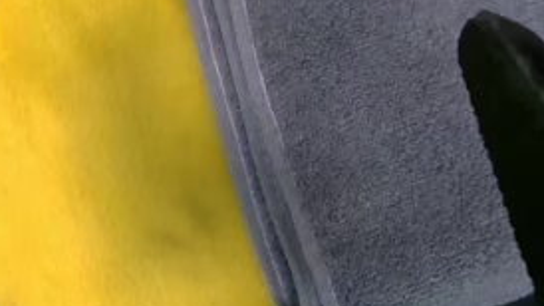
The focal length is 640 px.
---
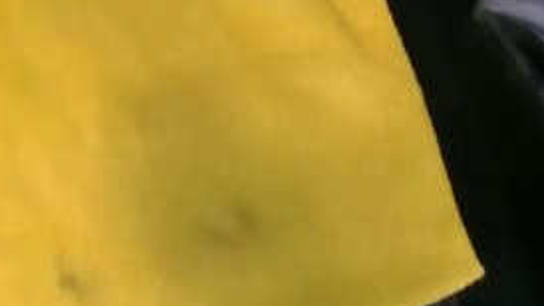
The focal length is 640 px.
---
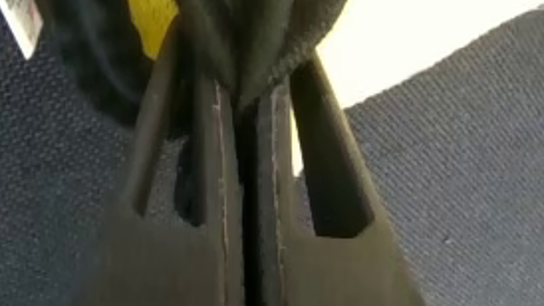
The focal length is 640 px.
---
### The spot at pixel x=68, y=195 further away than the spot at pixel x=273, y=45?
yes

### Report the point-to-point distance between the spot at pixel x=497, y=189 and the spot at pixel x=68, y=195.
16.0 cm

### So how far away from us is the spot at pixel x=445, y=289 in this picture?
25.0 cm

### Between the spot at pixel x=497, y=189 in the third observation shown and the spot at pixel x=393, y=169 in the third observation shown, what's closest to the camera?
the spot at pixel x=393, y=169 in the third observation shown

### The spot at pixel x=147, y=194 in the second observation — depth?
27.5 cm

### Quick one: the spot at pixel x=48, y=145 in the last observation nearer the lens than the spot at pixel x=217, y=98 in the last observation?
no

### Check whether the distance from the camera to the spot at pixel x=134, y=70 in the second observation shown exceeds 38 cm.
no

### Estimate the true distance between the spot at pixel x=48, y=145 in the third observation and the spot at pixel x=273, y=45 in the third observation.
5.5 cm

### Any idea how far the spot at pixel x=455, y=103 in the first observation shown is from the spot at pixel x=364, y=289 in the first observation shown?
6.8 cm

